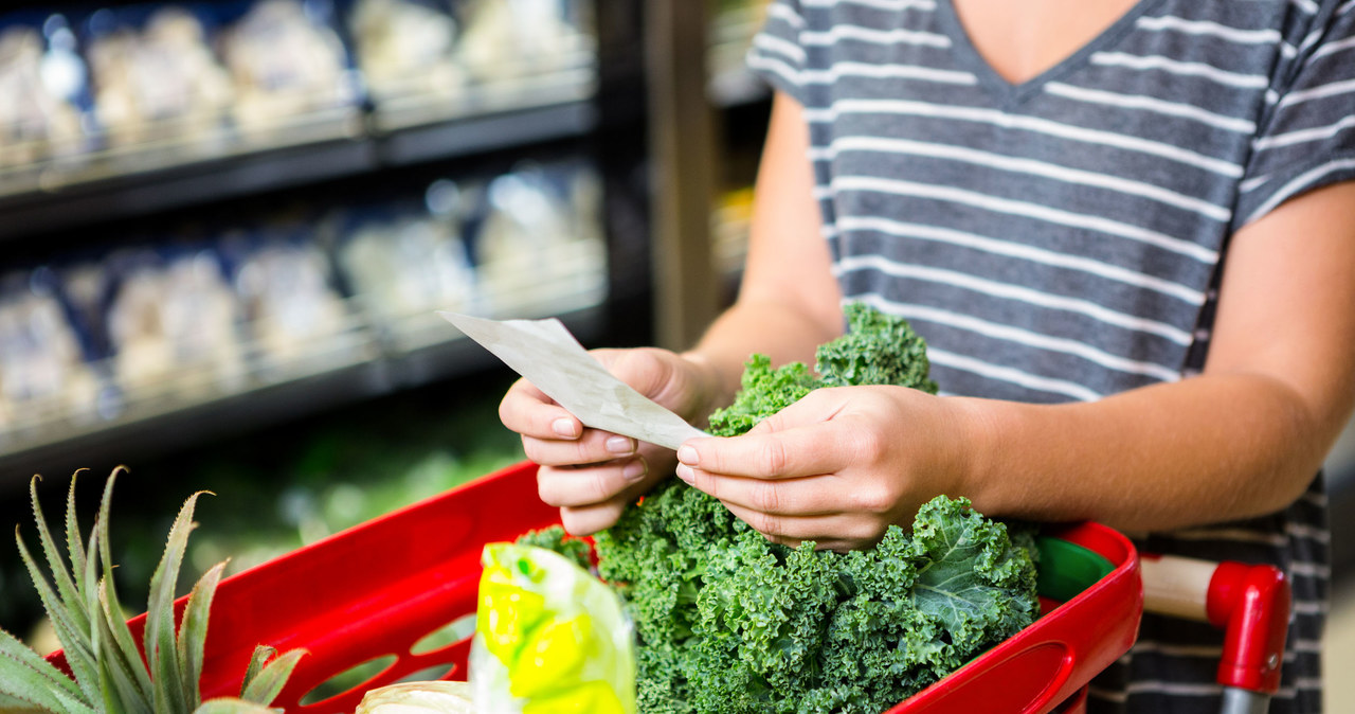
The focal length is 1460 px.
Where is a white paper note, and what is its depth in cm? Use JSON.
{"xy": [574, 377], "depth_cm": 71.9}
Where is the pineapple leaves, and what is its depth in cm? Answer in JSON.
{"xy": [111, 602], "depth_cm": 67.6}
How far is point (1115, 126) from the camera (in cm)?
94.2
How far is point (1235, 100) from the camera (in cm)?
90.7
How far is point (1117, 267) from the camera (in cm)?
94.7
